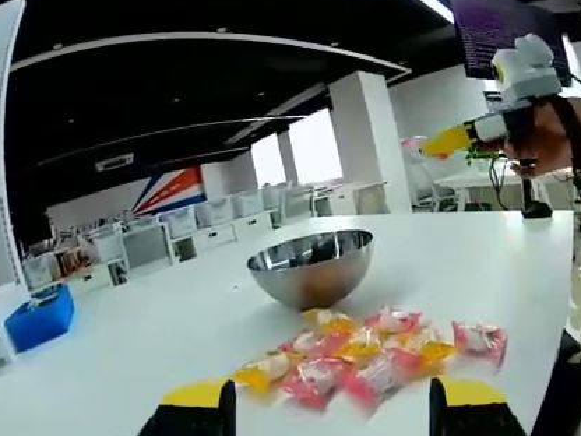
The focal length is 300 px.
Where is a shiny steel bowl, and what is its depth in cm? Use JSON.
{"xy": [309, 271], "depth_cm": 36.3}
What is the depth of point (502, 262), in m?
0.45
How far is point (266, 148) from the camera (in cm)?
572.8
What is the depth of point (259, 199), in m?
2.85
